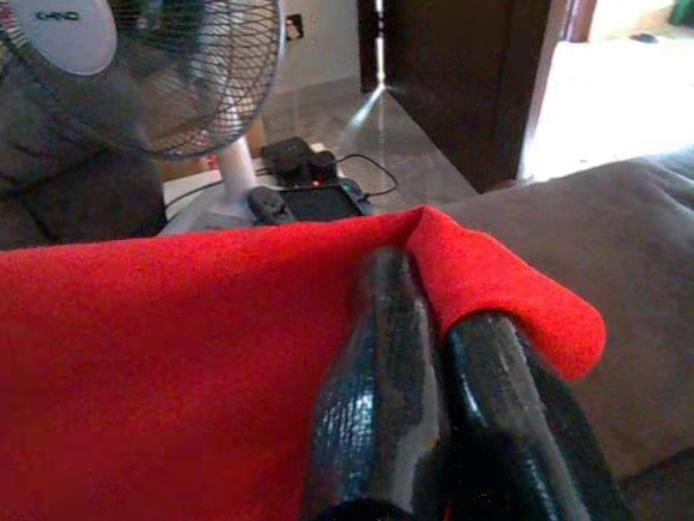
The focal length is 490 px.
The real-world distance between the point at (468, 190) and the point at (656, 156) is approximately 76.1 centimeters.
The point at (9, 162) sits 73.9 centimeters from the camera.
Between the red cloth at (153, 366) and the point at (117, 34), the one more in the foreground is the red cloth at (153, 366).
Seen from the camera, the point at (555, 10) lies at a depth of 89.1 centimeters.
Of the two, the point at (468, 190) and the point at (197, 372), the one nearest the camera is the point at (197, 372).
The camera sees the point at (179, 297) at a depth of 9.8 centimeters.
